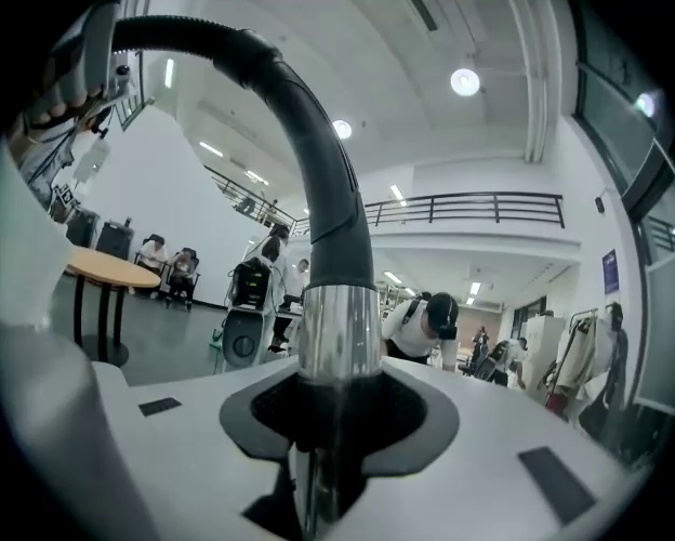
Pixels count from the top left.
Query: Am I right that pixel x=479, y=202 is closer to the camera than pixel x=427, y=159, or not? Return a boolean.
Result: true
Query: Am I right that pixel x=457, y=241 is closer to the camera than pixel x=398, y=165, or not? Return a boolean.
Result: true
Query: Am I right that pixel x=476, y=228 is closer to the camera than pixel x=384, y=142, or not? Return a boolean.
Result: true
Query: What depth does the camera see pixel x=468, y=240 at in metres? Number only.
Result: 2.35
